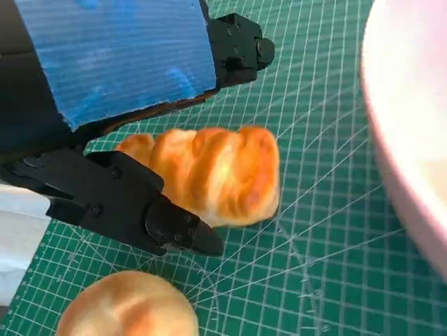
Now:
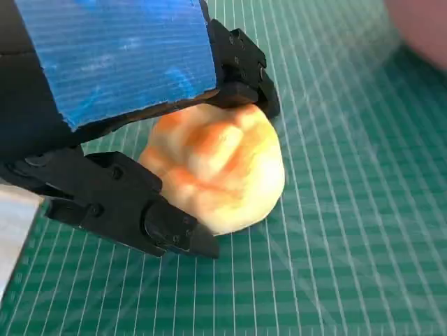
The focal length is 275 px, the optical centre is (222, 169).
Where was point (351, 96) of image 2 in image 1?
[313, 244]
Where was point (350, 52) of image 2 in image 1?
[340, 174]
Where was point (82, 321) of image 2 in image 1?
out of view
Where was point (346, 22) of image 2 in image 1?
[354, 124]
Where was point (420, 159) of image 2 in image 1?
out of view
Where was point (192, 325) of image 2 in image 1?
out of view
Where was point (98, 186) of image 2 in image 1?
on the gripper
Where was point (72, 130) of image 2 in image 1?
on the gripper
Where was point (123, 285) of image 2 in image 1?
out of view
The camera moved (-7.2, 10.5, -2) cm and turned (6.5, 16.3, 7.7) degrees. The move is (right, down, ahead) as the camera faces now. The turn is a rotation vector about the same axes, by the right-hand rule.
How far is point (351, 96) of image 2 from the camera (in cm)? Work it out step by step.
Match in image 1: (313, 244)
Lens distortion: small
With the camera's turn undone = (313, 244) rotated by (-6.5, -16.3, -7.7) degrees = (244, 266)
Parallax in y = 266 - 96 = 170 px
Pixels from centre = 266 - 169 = 97 px
Depth = (focal length × move down - pixels from centre × move ahead) / parallax = (275 × 10.5 - 97 × (-2)) / 170 = (2887.5 - (-194)) / 170 = 3081.5 / 170 = 18.1 cm
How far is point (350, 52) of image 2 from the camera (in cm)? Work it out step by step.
Match in image 1: (340, 174)
Lens distortion: small
With the camera's turn undone = (340, 174) rotated by (-6.5, -16.3, -7.7) degrees = (258, 194)
Parallax in y = 194 - 52 = 142 px
Pixels from centre = 194 - 169 = 25 px
Depth = (focal length × move down - pixels from centre × move ahead) / parallax = (275 × 10.5 - 25 × (-2)) / 142 = (2887.5 - (-50)) / 142 = 2937.5 / 142 = 20.7 cm
